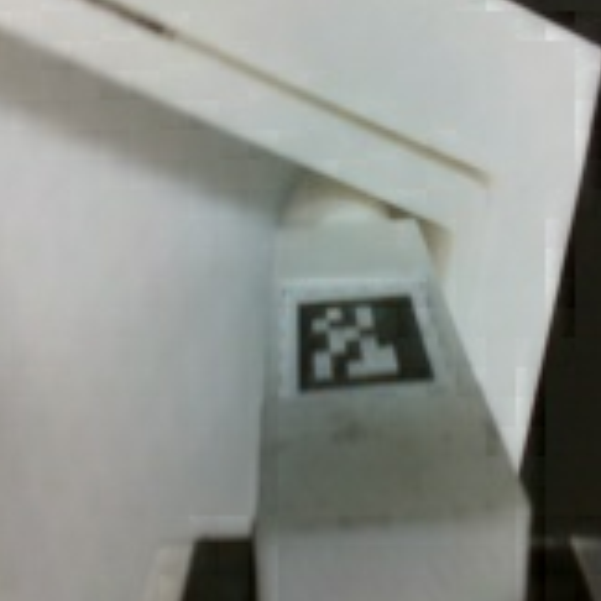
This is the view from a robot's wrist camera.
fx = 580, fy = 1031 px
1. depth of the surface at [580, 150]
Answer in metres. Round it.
About 0.12 metres
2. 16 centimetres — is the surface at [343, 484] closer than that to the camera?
Yes
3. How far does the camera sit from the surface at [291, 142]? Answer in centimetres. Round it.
About 12 centimetres
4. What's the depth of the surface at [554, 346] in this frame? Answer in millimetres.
About 165 millimetres
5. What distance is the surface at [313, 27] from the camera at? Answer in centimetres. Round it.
About 12 centimetres
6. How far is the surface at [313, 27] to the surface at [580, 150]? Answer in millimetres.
About 60 millimetres
